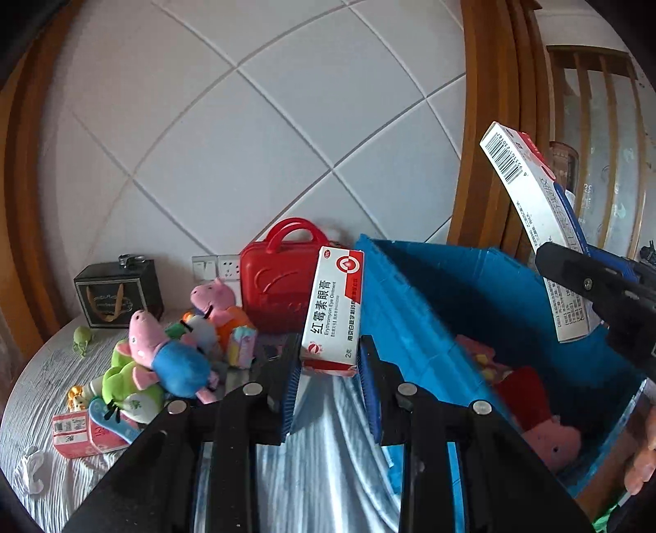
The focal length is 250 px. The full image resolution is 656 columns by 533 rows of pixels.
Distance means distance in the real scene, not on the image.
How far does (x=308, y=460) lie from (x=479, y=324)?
559 millimetres

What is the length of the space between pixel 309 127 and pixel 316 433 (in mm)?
741

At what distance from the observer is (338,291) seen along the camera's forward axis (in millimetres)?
131

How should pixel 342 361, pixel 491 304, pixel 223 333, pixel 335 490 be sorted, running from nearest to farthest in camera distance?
pixel 342 361
pixel 335 490
pixel 223 333
pixel 491 304

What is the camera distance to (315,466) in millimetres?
348

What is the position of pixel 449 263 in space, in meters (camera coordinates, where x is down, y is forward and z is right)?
(-0.037, 0.598, 0.318)

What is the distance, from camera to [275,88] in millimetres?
533

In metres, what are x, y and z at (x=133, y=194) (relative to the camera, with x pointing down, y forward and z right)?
(-0.242, 0.542, -0.560)

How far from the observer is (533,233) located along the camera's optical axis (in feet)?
0.339

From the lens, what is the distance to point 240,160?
0.602 m

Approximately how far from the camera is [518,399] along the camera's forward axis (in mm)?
240

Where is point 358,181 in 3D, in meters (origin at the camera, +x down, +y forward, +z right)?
(-0.290, 0.715, 0.096)

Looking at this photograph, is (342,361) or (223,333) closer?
(342,361)

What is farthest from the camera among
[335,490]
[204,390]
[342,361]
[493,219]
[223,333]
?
[493,219]

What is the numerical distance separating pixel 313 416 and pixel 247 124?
2.368 ft

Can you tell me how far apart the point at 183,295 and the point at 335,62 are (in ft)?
2.813

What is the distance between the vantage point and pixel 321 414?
454 mm

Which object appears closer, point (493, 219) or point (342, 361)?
point (342, 361)

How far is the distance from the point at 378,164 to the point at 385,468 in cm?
77.4

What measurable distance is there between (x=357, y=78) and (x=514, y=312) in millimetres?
767

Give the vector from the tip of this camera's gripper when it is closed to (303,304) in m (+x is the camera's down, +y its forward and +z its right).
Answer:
(0.032, 0.512, -0.060)

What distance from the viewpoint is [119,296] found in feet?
1.726

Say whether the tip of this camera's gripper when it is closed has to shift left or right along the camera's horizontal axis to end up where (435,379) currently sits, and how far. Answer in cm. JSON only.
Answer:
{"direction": "right", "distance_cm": 10.2}

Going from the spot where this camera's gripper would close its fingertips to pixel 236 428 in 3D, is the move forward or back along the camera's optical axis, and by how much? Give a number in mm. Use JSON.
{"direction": "back", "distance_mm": 74}

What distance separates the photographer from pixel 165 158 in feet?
1.749

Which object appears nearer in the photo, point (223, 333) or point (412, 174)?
point (223, 333)

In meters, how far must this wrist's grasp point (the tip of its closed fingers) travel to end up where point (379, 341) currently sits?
0.251
